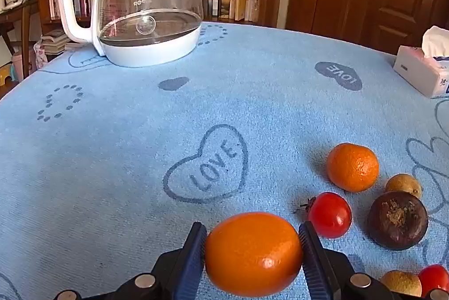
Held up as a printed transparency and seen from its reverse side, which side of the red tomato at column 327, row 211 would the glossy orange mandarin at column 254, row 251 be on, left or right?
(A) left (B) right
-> (B)
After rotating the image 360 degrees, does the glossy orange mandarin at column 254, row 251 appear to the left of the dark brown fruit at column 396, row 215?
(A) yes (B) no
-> (A)
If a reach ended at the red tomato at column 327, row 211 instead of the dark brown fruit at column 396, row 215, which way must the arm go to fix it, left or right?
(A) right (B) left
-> (A)
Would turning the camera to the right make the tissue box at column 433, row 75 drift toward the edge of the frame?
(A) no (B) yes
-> (A)
